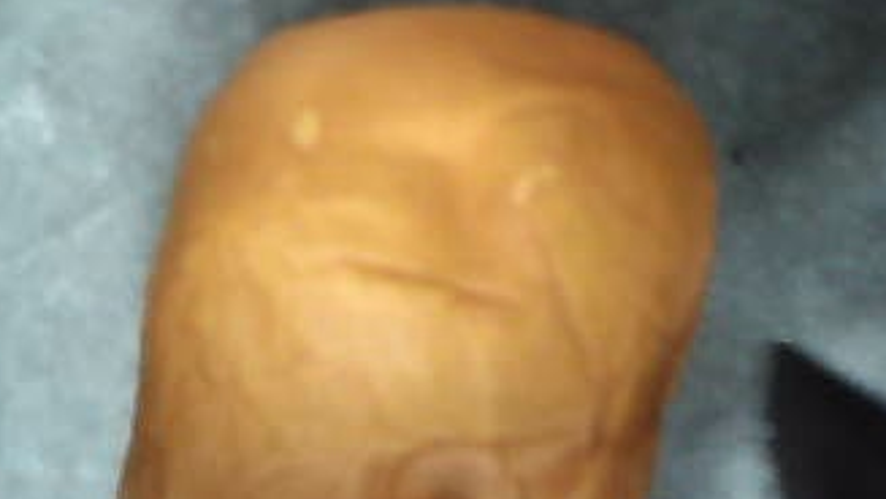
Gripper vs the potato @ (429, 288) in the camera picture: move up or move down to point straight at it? up
